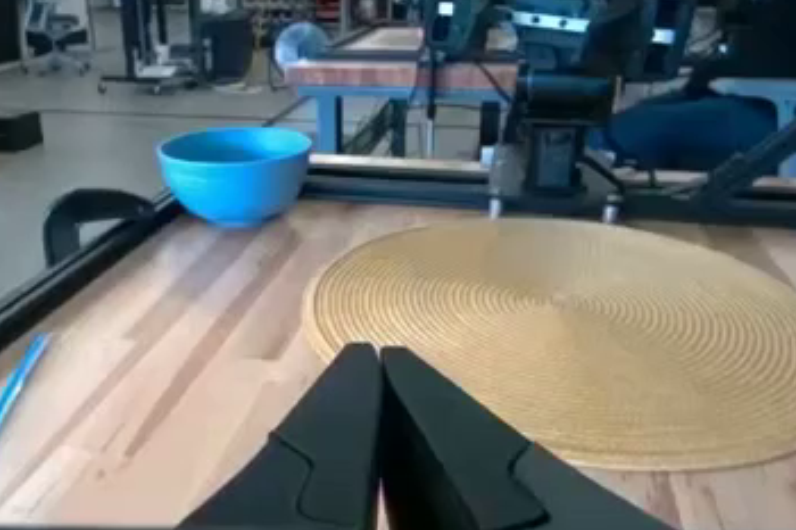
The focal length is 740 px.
Is the blue bowl near (233, 169) narrow enough to be grasped by fingers that can open only to 10 inches?
a: Yes
b: No
a

Centring the blue bowl near (233, 169) horizontally in the frame: does it need to travel right or left?
a: left
b: right
b

